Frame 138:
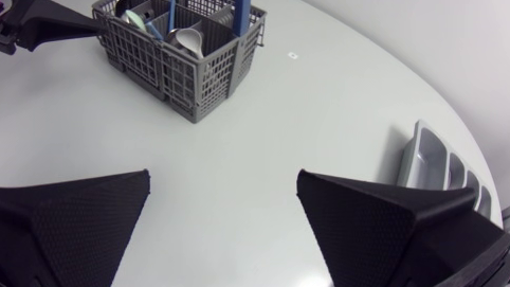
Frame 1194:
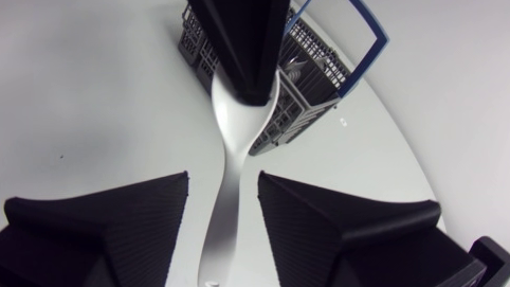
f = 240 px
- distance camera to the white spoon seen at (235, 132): 12.7 cm.
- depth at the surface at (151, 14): 35.1 cm.
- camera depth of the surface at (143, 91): 27.6 cm.
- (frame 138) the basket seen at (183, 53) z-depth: 21.9 cm.
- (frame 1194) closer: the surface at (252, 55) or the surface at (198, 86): The surface at (252, 55).
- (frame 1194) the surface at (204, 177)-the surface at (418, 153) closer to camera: The surface at (204, 177).
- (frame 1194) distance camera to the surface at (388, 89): 61.9 cm.
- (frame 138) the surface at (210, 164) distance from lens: 29.9 cm.
